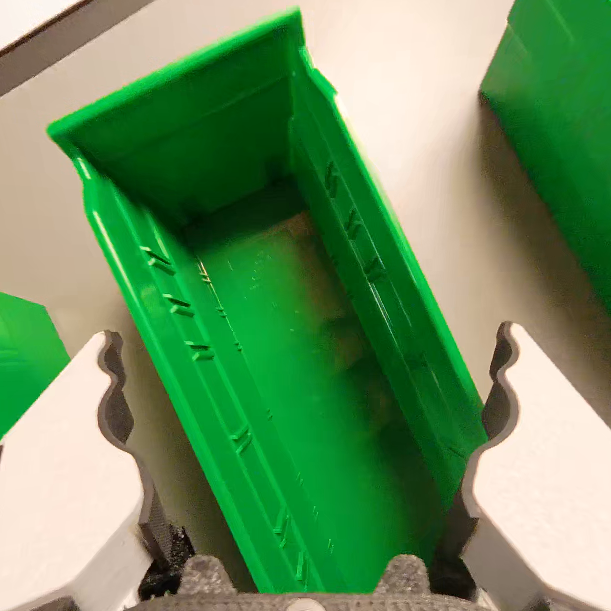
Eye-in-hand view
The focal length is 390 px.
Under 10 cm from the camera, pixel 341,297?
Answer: no
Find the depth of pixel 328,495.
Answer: The camera is 23.5 cm from pixel 328,495.
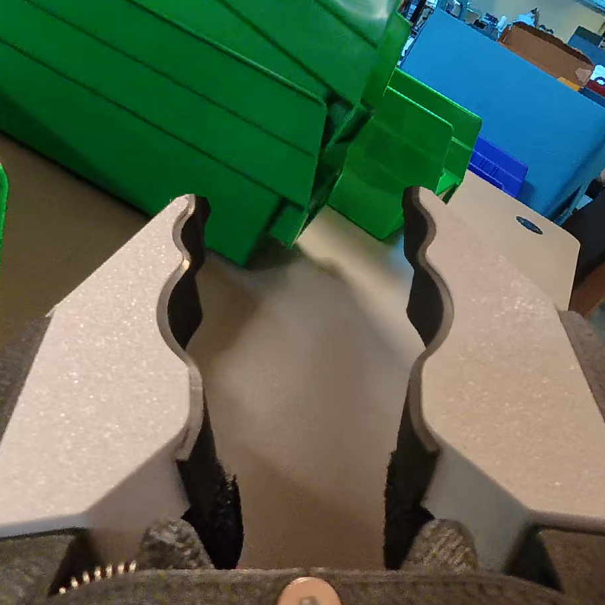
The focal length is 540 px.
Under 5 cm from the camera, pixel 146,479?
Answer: no
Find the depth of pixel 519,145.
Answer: The camera is 87.7 cm from pixel 519,145.
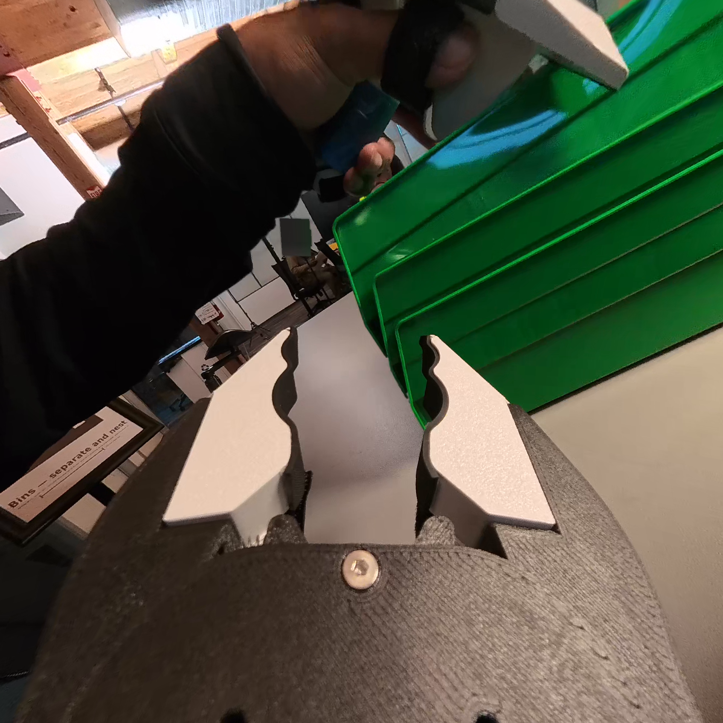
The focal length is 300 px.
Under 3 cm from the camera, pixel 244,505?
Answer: no
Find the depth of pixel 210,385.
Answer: The camera is 60.1 cm from pixel 210,385.
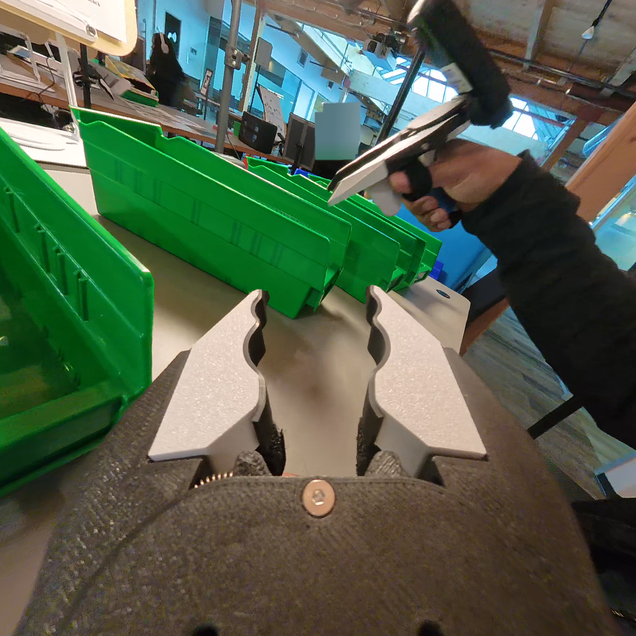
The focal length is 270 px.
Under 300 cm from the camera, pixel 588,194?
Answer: yes
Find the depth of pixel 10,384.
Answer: The camera is 14.7 cm from pixel 10,384.
